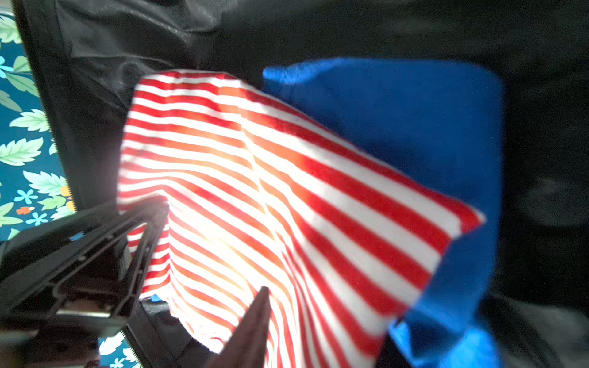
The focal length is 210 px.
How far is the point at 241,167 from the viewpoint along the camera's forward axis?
12.1cm

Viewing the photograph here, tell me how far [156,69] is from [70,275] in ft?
0.52

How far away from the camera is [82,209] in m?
0.18

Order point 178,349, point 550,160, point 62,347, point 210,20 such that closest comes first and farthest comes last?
point 550,160 < point 62,347 < point 210,20 < point 178,349

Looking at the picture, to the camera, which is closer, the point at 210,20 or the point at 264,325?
the point at 264,325

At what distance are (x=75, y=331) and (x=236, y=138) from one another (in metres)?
0.15

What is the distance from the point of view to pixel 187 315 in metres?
0.16

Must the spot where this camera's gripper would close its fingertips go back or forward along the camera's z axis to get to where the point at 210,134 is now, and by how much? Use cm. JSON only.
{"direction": "forward", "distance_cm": 3.3}

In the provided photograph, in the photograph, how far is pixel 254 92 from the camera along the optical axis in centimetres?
10.7

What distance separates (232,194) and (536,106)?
13.7 cm

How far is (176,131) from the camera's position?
0.453 feet

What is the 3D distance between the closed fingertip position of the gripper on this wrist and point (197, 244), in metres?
0.09

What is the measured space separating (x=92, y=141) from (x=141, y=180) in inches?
2.99

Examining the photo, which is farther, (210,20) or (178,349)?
(178,349)

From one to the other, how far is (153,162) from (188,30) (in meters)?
0.11

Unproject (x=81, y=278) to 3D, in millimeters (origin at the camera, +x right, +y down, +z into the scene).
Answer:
(-146, 61, 133)

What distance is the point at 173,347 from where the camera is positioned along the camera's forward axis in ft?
0.68

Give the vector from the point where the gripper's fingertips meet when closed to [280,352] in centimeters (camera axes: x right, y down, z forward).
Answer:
(-1.3, 3.5, 1.3)

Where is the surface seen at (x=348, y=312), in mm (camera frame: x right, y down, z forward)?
(13, 41, 67)

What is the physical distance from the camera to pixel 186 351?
0.20 m

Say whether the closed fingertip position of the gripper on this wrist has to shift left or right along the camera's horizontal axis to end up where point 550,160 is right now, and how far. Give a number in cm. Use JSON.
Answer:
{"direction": "right", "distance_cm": 7.9}

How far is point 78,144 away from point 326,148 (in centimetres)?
22.3

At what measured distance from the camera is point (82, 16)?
0.510 feet

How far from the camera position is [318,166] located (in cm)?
7.9

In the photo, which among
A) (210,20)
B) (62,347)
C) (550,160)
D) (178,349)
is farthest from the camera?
(178,349)

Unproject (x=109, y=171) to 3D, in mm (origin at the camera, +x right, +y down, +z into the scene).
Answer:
(-181, -6, 188)
